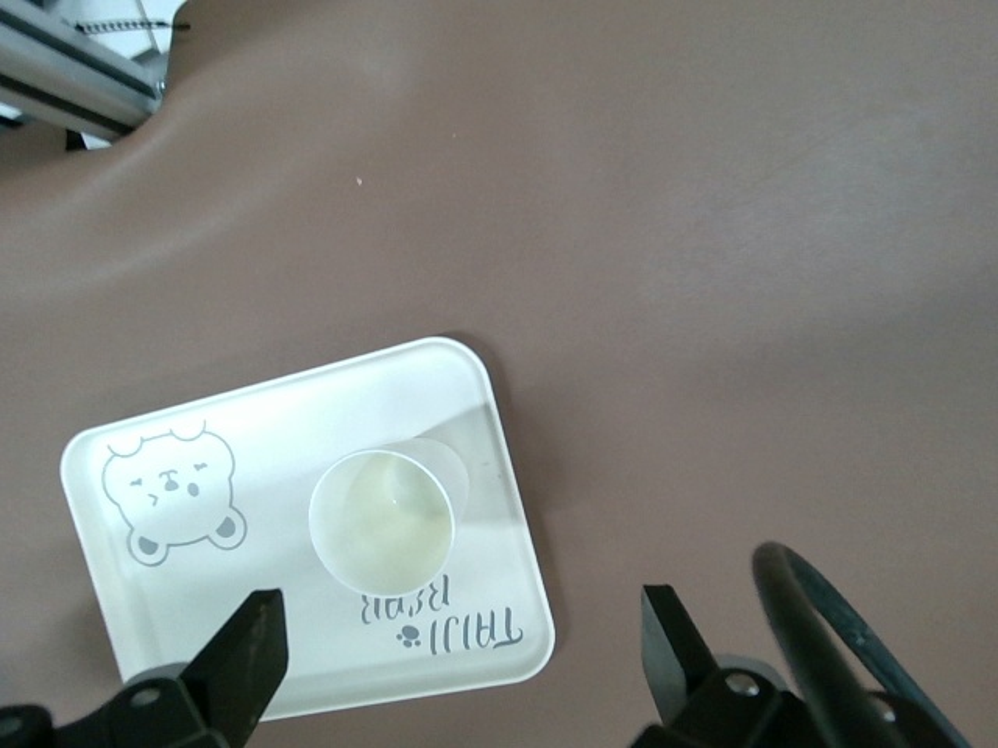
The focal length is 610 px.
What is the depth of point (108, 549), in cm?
42.3
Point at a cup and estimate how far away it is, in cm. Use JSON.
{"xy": [385, 507], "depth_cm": 37.8}
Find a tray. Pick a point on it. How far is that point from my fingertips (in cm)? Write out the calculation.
Where the fingertips would meet: at (463, 596), depth ≈ 16.4 cm
Tray: at (240, 455), depth ≈ 40.1 cm
Forward = object depth - fingertip depth = 40.1 - 16.4 = 23.7 cm
Right of the fingertips ≈ -16.4 cm
Down from the fingertips ≈ -0.7 cm
Straight-line distance = sqrt(forward^2 + right^2 + down^2) = sqrt(23.7^2 + (-16.4)^2 + (-0.7)^2) = 28.8 cm
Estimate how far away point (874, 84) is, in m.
0.320
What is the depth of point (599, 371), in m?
0.357
